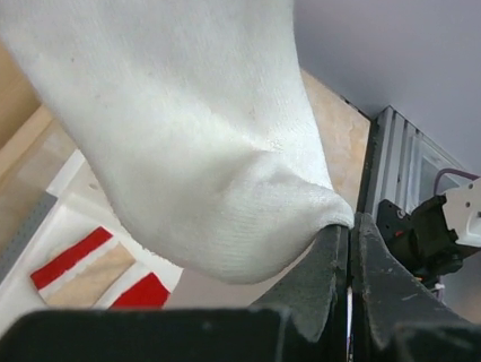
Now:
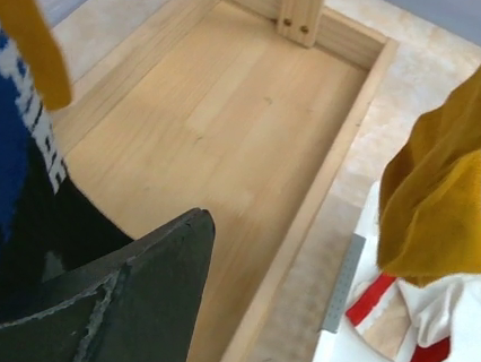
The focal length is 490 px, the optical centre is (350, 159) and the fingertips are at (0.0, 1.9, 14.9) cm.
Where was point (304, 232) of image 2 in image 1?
out of view
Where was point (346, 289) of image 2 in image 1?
[19, 247]
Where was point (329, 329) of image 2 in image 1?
out of view
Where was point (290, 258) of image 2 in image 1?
out of view
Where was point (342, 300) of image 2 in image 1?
[14, 259]
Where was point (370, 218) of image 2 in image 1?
[70, 176]
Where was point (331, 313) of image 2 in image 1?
out of view
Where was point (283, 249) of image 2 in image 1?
out of view
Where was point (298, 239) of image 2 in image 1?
out of view
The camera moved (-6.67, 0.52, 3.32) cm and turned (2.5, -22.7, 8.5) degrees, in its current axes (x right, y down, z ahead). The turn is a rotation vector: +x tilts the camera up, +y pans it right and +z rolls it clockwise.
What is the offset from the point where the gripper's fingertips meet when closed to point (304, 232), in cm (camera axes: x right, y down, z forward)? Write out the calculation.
Same point in image 1: out of view, so can't triangulate
Depth by eye ≈ 40.6 cm
Right of the camera = (x - centre x) · depth / focal length = (304 - 350) · 40.6 / 490 = -3.8 cm
Down from the camera = (y - centre y) · depth / focal length = (232 - 159) · 40.6 / 490 = 6.0 cm
From the fingertips = (right, down, depth) - fingertips = (-3.8, 6.0, 40.6) - (0.0, 1.9, 14.9) = (-3.8, 4.1, 25.7) cm
Would the fingertips close on that exact spot? no
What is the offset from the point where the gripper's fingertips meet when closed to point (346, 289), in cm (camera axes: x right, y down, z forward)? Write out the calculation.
Same point in image 1: (19, 247)
Lens distortion: small
Without the rotation = (19, 247) rotated by (-2.5, 22.7, -8.5) degrees = (264, 282)
Parallax in x = 264 - 346 = -82 px
Pixels from centre = 264 - 350 = -86 px
Depth = (focal length · move right - pixels from centre · move ahead) / parallax = (490 · (-6.67) - (-86) · 3.32) / (-82) = (-3268.3 - (-285.52)) / (-82) = -2982.78 / (-82) = 36.4 cm
Right of the camera = (x - centre x) · depth / focal length = (346 - 350) · 36.4 / 490 = -0.3 cm
Down from the camera = (y - centre y) · depth / focal length = (289 - 159) · 36.4 / 490 = 9.7 cm
From the fingertips = (right, down, depth) - fingertips = (-0.3, 9.7, 36.4) - (0.0, 1.9, 14.9) = (-0.3, 7.8, 21.5) cm
Would the fingertips close on that exact spot? no
